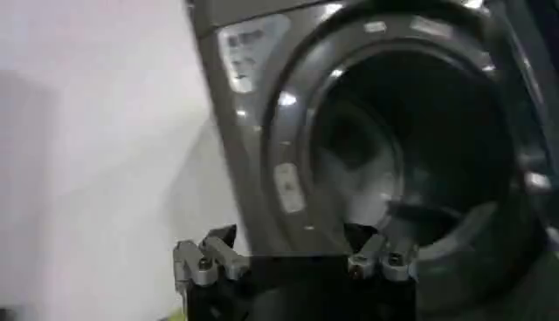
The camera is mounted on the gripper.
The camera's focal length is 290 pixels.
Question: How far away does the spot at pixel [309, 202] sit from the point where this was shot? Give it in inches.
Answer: 20.2 in

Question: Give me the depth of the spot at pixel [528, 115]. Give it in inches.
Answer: 20.6 in

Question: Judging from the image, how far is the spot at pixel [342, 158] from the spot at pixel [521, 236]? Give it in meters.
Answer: 0.358 m

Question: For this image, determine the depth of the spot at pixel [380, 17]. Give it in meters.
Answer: 0.533 m

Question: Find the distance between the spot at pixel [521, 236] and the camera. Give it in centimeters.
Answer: 53.1 cm

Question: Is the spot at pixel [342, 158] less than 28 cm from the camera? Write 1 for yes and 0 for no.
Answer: 0

